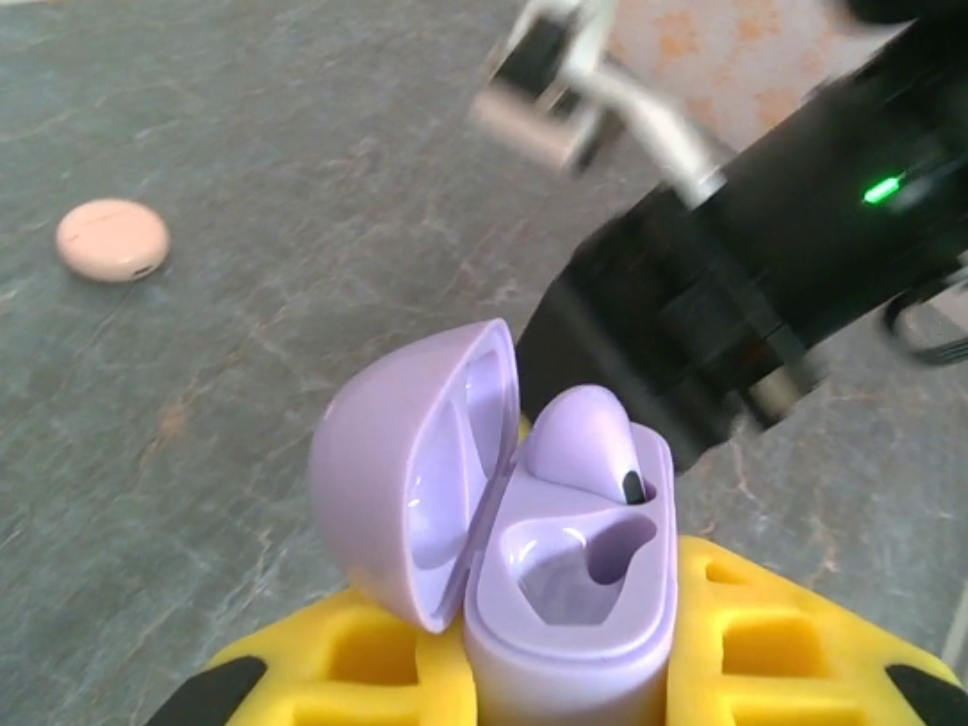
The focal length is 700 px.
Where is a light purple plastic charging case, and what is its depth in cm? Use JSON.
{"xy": [434, 518], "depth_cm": 6.9}
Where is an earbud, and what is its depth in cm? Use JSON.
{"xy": [580, 445], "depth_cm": 8.0}
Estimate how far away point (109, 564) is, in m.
0.278
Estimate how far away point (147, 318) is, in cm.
35.4
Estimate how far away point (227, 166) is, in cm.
44.2
